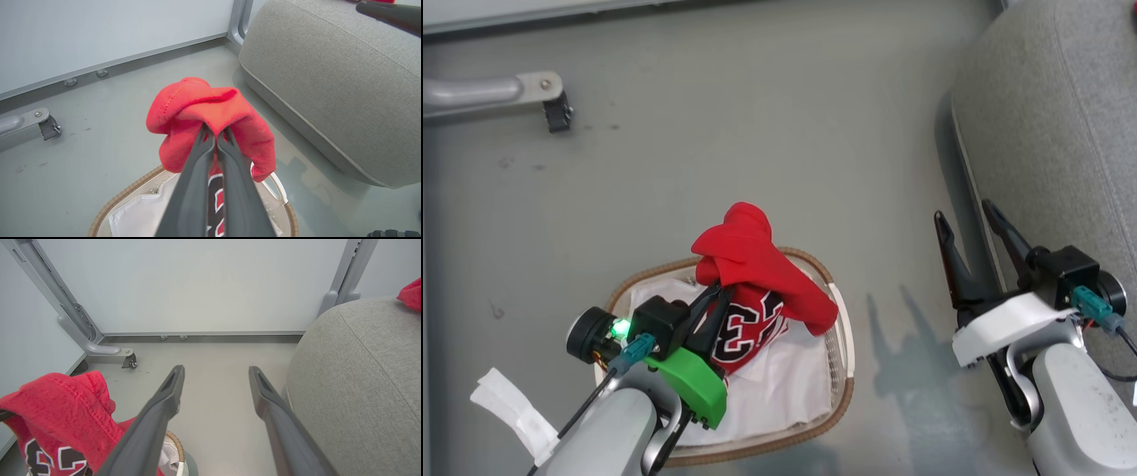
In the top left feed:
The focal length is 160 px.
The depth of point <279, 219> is 29.0 centimeters.
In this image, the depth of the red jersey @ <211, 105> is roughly 9.5 centimeters.
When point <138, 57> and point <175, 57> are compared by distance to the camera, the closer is point <138, 57>.
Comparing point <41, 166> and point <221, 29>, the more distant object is point <221, 29>.
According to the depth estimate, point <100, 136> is 45.2 centimeters from the camera.
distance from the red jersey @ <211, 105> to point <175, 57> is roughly 67.9 centimeters
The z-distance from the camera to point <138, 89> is 57.5 centimeters.
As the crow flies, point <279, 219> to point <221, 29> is 71.7 centimeters.
